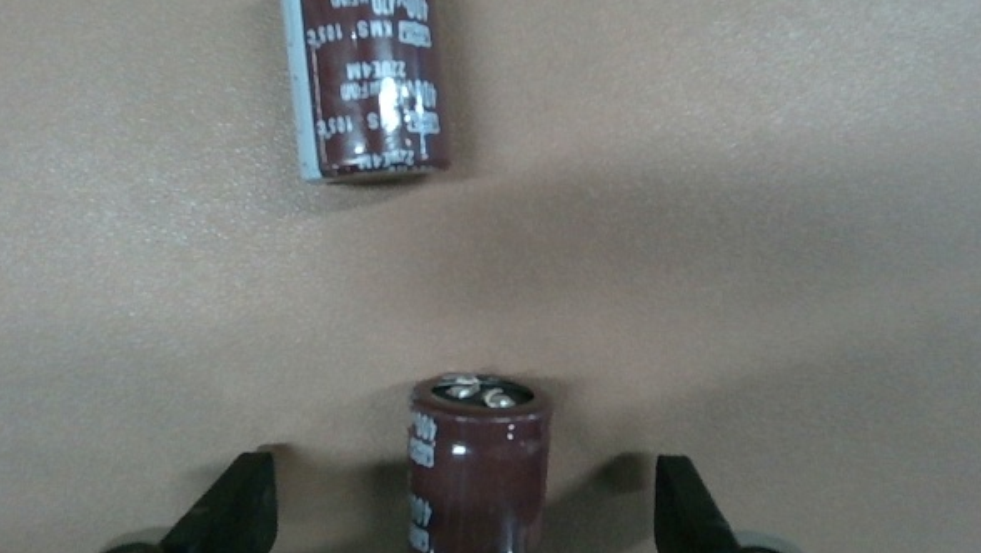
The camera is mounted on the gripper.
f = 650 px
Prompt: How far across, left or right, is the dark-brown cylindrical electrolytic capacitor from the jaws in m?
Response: 0.004 to the right

